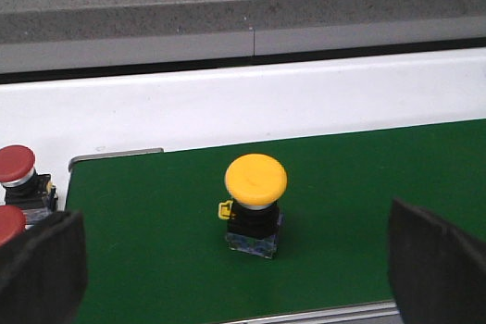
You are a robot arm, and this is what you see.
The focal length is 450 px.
Q: Suppose the red button at 0,223 is centered in the frame; which way should the camera turn to center the yellow button at 255,179 instead, left or right?
A: right
Q: If the photo is flipped horizontally, on which side of the yellow button at 255,179 would the red button at 0,223 appear: left or right?
A: right
